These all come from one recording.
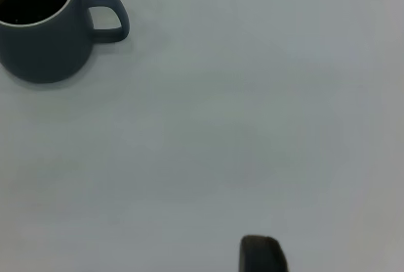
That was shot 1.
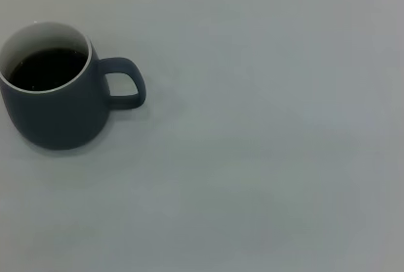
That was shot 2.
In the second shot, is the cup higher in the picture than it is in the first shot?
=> no
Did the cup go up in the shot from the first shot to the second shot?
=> no
